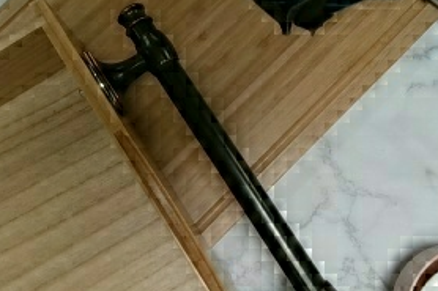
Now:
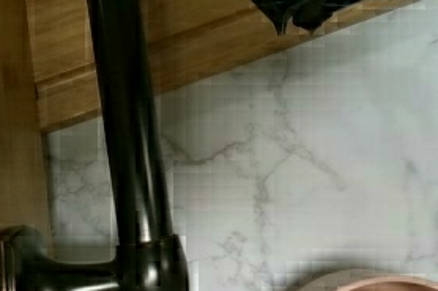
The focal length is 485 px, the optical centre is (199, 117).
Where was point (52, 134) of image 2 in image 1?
[214, 247]
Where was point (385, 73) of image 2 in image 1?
[388, 122]
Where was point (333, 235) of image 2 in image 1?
[403, 233]
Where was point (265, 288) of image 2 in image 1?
[378, 283]
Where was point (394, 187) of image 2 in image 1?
[426, 188]
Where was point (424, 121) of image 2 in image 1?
[425, 140]
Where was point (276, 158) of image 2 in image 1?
[348, 202]
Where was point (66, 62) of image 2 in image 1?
[205, 203]
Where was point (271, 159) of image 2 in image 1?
[346, 204]
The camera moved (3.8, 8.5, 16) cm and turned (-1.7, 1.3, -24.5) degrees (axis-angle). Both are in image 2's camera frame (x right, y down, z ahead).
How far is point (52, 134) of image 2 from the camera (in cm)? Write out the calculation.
Same point in image 1: (214, 247)
Lens distortion: small
With the camera's turn undone = (214, 247) rotated by (1.7, -1.3, 24.5) degrees = (151, 224)
Shift in x = 151 - 52 = 99 px
Pixels from centre = 151 - 199 = -48 px
Depth = (focal length * move right - pixels from centre * move ahead) / shift = (485 * 3.8 - (-48) * 16) / 99 = (1843 - (-768)) / 99 = 2611 / 99 = 26.4 cm
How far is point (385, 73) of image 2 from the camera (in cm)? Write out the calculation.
Same point in image 1: (388, 122)
Lens distortion: small
With the camera's turn undone = (388, 122) rotated by (1.7, -1.3, 24.5) degrees = (360, 183)
Shift in y = 183 - 73 = 110 px
Pixels from centre = 183 - 117 = 66 px
Depth = (focal length * move down - pixels from centre * move ahead) / shift = (485 * 8.5 - 66 * 16) / 110 = (4122.5 - 1056) / 110 = 3066.5 / 110 = 27.9 cm
